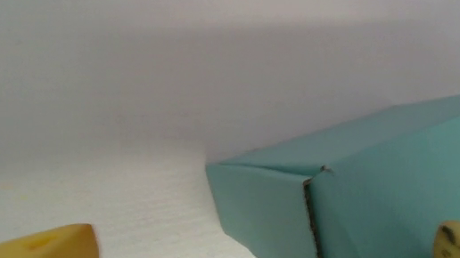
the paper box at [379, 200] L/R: right
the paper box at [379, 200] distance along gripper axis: 0.01 m
